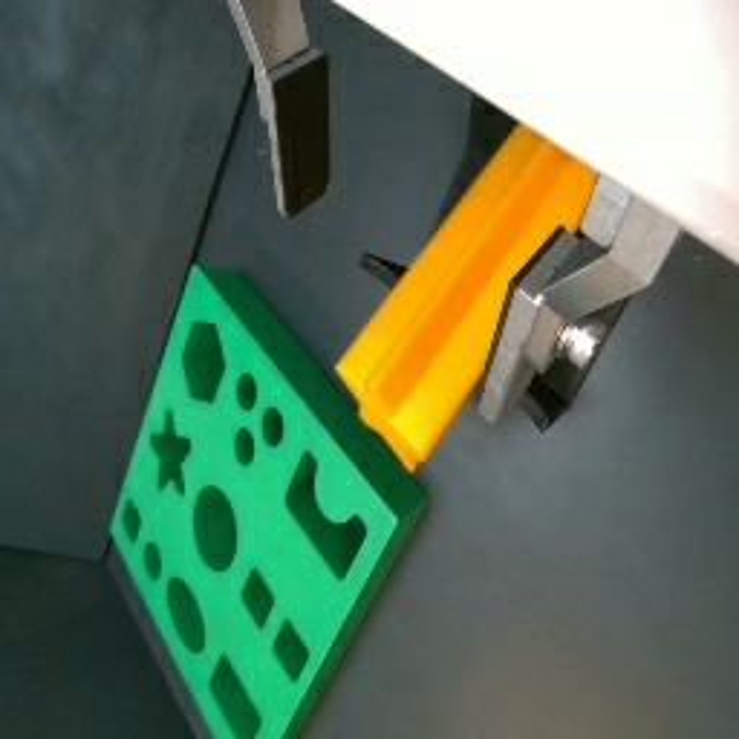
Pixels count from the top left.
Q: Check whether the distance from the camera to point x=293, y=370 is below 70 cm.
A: Yes.
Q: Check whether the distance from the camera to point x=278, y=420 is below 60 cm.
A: Yes.
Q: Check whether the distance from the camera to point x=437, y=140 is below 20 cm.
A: No.
